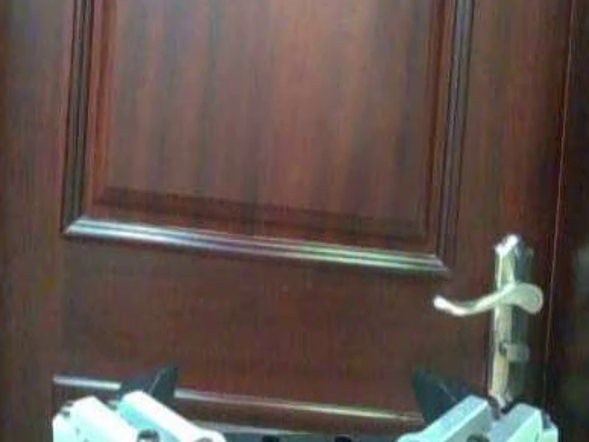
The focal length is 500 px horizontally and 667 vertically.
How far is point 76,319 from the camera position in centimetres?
54.9

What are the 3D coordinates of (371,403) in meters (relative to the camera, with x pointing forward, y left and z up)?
(0.572, -0.087, -0.156)

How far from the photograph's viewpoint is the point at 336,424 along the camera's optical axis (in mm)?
570

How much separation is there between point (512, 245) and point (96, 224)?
0.47 metres

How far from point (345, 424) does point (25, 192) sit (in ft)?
1.36

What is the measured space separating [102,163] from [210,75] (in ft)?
0.47

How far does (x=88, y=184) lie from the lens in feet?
1.80

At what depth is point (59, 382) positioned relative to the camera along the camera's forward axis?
0.55 meters

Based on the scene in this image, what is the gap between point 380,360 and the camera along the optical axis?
572 mm

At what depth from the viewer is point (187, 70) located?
55.2 centimetres

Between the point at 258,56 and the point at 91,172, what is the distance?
0.698 feet

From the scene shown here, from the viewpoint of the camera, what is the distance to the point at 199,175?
555 mm

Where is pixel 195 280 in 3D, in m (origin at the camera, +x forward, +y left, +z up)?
(0.556, 0.113, -0.050)

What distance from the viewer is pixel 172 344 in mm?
557

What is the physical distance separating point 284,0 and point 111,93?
0.21m

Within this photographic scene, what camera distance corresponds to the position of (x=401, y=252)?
571mm

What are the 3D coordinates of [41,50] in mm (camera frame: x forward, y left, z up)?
(538, 284, 143)

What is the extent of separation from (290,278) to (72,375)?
0.26 meters
